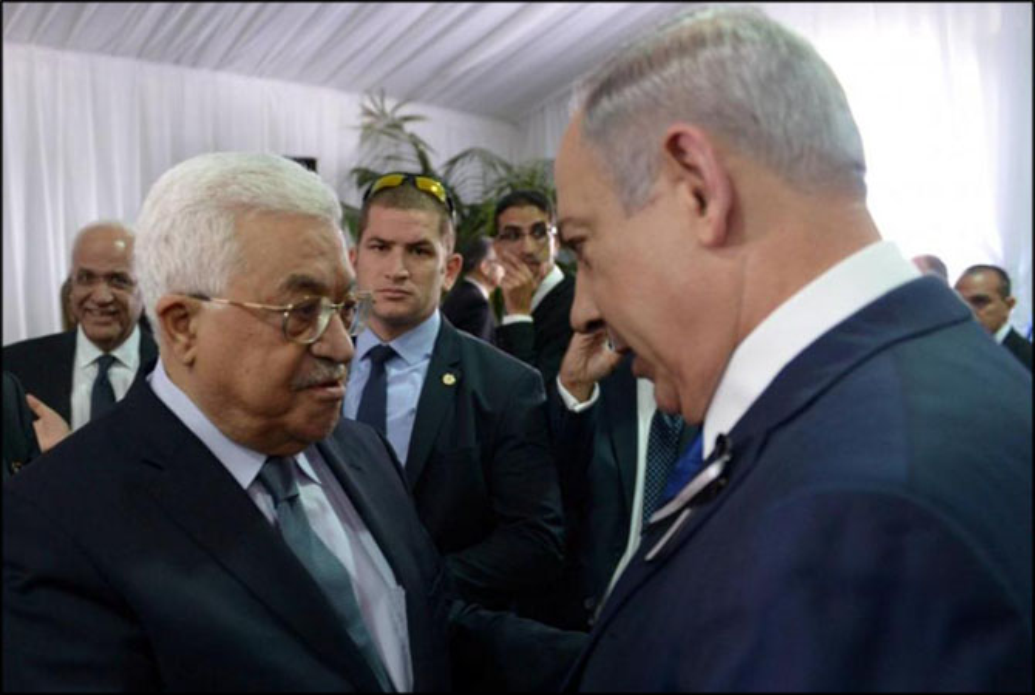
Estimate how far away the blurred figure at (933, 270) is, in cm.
270.3
